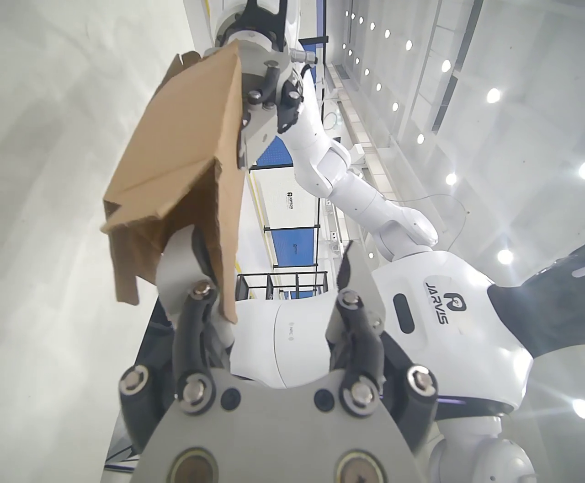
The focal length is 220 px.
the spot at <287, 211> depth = 4.020 metres
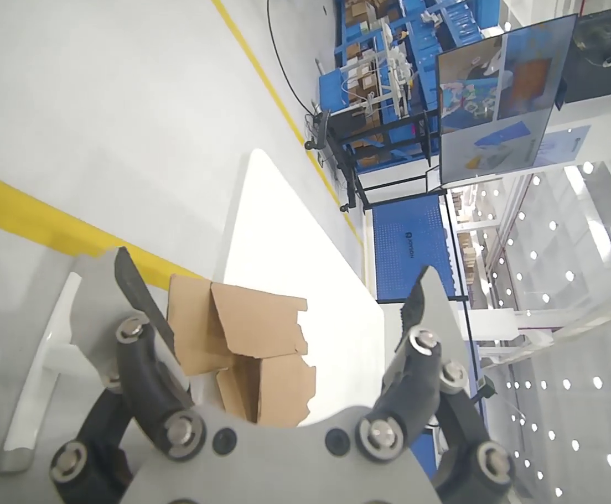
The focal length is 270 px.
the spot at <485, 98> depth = 1.972 metres
